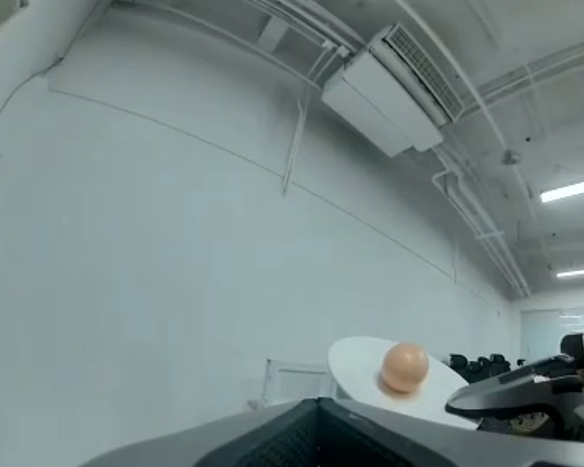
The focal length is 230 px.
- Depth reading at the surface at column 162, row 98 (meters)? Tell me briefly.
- Estimated at 1.39 m.
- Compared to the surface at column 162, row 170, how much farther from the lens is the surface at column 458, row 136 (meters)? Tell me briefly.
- Approximately 1.28 m.
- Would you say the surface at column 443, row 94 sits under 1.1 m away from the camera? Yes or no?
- no
